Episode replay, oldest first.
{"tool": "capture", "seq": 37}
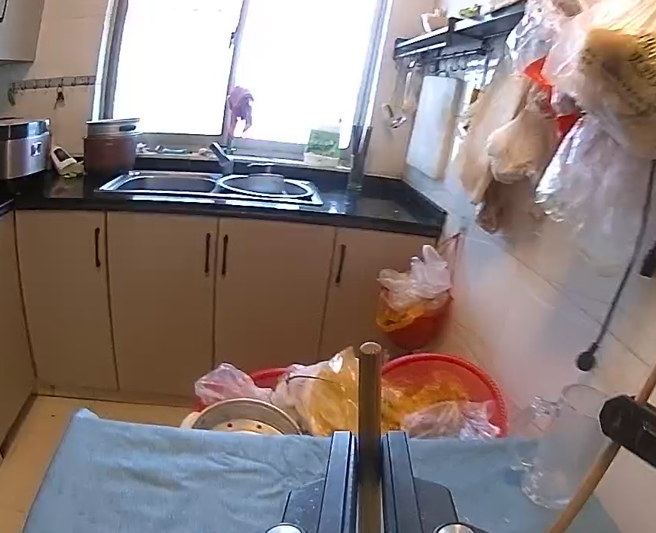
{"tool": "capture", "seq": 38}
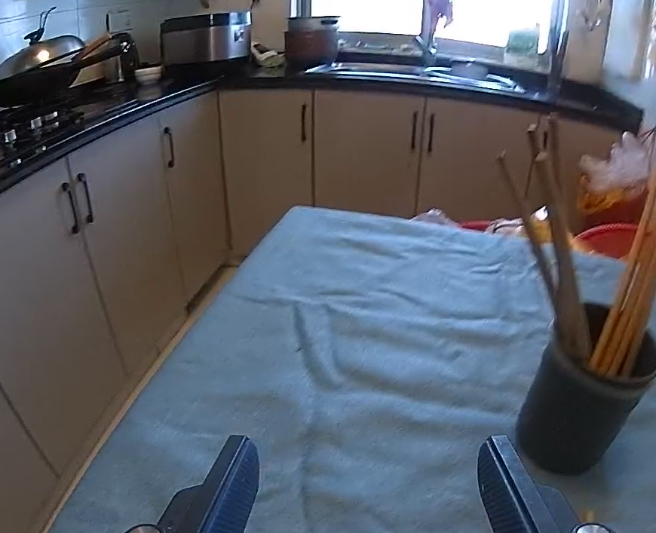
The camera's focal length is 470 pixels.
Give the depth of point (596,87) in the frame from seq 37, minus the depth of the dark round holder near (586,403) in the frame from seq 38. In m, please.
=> 0.25
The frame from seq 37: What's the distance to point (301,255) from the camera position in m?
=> 1.45
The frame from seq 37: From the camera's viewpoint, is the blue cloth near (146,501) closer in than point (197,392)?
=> yes
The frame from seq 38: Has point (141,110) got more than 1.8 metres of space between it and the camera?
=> no
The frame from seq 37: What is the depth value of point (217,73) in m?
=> 1.81
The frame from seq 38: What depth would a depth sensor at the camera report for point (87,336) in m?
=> 1.06
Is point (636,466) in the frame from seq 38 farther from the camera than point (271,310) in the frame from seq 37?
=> no
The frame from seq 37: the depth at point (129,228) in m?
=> 1.35
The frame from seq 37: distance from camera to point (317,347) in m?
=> 1.57
